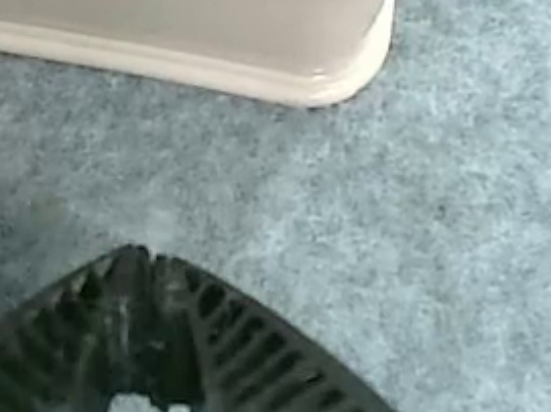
Operator: Taking depth into account, what's the distance between the surface at (x=332, y=141) and the surface at (x=78, y=408)? Report lengths in millimetres. Answer in JSON.
Robot: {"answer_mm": 97}
Operator: Taking depth into account, what's the distance between the surface at (x=240, y=157) and the surface at (x=470, y=410)? Report lengths in millimetres. Answer in JSON.
Robot: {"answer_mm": 62}
Operator: Taking depth into account, what's the distance between the surface at (x=253, y=354) and the surface at (x=98, y=242)? Report lengths in millimetres. Answer in JSON.
Robot: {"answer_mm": 72}
Operator: Who's closer to the camera, the surface at (x=240, y=157) or the surface at (x=78, y=408)? Answer in JSON.
Robot: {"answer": "surface at (x=78, y=408)"}
Operator: How far does the surface at (x=470, y=410) lie from the point of view of this shot? Report lengths in millimetres. Answer in JSON.
Robot: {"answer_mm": 170}
Operator: the depth at the surface at (x=98, y=242)? Report lengths in millimetres. Answer in JSON.
Robot: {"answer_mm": 173}
Operator: Which is nearer in depth, the surface at (x=253, y=354) or the surface at (x=332, y=141)? Answer in JSON.
Robot: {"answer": "surface at (x=253, y=354)"}
